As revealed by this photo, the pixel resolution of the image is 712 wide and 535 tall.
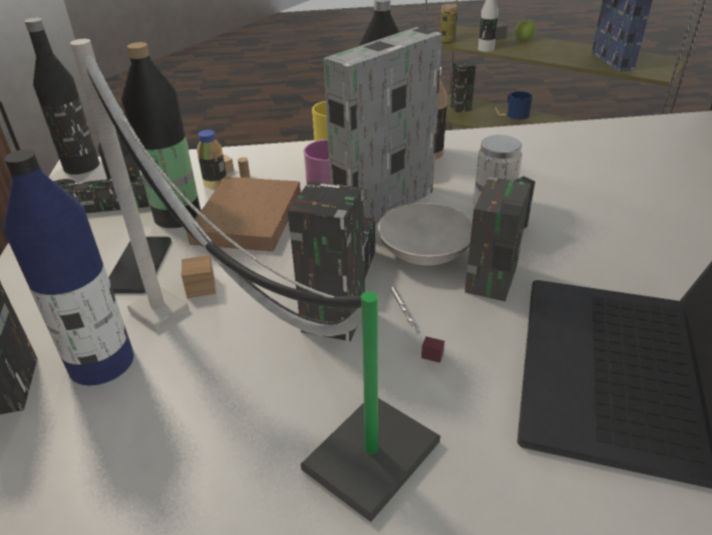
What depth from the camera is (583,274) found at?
3.131 feet

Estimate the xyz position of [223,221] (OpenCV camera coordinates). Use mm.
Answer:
(-231, -80, 1050)

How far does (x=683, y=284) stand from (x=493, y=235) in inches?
12.72

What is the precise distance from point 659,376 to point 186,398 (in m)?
0.598

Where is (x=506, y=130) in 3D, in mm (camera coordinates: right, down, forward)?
(341, -308, 1377)

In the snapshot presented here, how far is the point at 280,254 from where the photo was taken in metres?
1.017

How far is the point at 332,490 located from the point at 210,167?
2.392ft

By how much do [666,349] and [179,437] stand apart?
63.2cm

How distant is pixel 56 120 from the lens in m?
1.194

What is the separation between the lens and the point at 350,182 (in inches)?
39.15

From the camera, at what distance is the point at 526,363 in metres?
0.789

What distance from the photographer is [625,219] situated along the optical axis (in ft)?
3.531

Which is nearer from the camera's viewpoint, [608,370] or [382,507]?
[382,507]

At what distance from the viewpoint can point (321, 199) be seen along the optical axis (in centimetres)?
76.0

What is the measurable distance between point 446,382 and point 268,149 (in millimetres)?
758

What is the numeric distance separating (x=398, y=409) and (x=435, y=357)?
0.096 m

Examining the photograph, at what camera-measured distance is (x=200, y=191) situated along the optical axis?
1.196m

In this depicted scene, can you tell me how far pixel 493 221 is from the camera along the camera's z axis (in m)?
0.835

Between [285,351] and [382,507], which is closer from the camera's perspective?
[382,507]

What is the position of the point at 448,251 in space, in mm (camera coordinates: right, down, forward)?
(153, -27, 1004)
